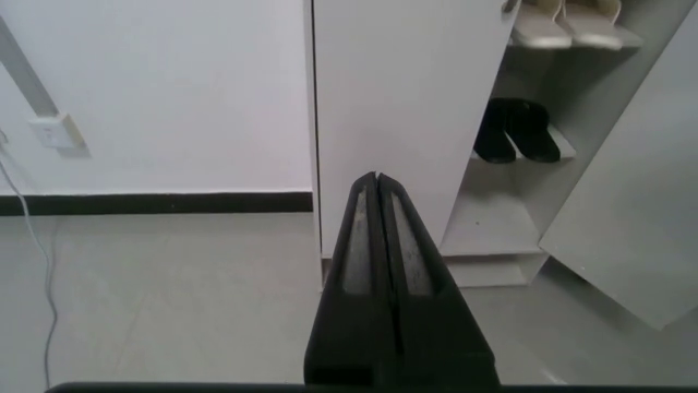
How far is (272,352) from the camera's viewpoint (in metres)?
0.771

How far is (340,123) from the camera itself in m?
0.524

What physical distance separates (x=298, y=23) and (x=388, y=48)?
30.8 cm

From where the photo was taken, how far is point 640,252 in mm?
624

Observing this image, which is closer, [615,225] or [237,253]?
[615,225]

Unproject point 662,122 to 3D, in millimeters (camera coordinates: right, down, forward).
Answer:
(471, -116, 530)

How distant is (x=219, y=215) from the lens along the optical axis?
1.023m

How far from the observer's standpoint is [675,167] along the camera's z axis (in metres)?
0.539

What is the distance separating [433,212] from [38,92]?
0.861 m

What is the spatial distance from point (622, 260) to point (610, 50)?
37.4 centimetres

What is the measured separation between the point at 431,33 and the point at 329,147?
8.34 inches

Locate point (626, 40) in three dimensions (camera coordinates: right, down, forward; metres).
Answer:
(0.406, -0.232, 0.516)

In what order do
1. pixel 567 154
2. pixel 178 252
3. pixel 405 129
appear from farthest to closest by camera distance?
pixel 178 252, pixel 567 154, pixel 405 129

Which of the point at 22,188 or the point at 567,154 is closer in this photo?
the point at 567,154

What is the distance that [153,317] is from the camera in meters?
0.815

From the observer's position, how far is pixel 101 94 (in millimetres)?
776

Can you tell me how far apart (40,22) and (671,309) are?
4.143 feet

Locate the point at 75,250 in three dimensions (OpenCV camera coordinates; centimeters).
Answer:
(-71.2, 13.1, 93.3)

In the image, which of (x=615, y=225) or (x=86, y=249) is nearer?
(x=615, y=225)

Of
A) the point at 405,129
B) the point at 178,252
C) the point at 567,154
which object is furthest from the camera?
the point at 178,252

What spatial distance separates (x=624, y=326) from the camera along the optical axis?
2.778 ft

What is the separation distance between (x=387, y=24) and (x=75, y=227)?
1011 mm

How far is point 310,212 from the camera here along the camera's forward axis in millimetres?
1039
